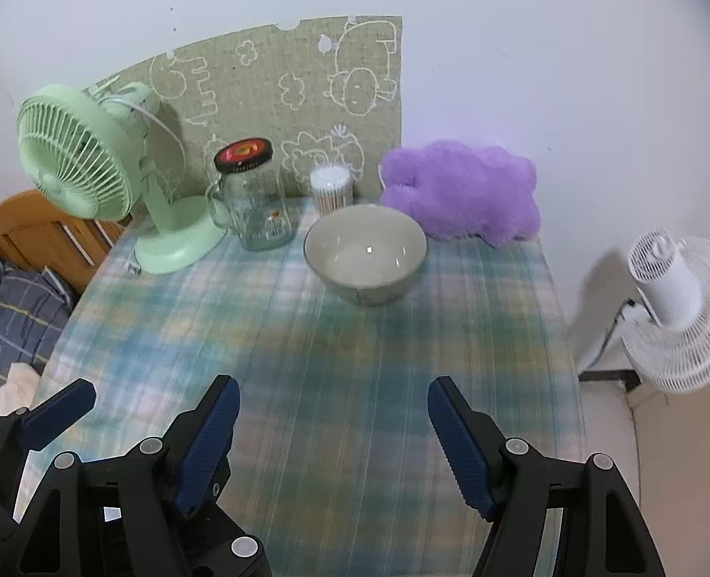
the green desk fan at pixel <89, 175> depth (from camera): 24 centimeters
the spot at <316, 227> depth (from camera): 35 centimeters
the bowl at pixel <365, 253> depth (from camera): 37 centimeters
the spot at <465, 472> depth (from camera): 8 centimeters
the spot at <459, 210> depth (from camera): 38 centimeters
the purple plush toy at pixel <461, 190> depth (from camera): 37 centimeters
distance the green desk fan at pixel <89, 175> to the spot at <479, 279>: 46 centimeters
